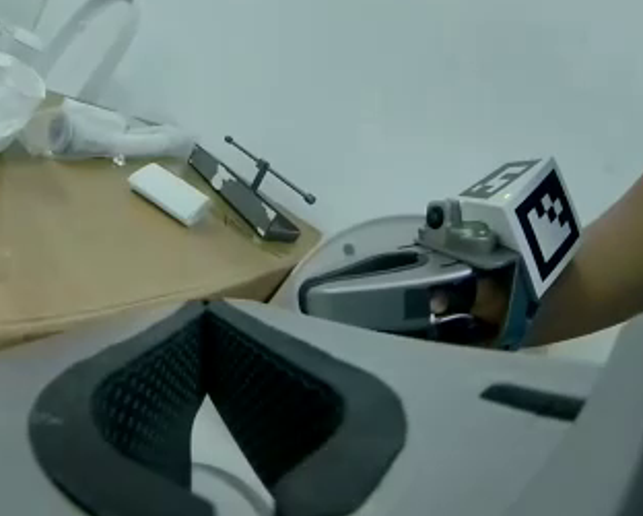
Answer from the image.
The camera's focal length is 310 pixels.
Looking through the camera, the point at <427, 213> is about 10.3 inches away.
Looking through the camera, the point at <392, 40> is about 23.7 inches away.
Looking through the camera, the point at <446, 174> is about 24.3 inches away.
Looking through the camera, the point at <186, 190> is about 15.5 inches away.
Looking through the camera, the point at <186, 195> is about 15.2 inches away.
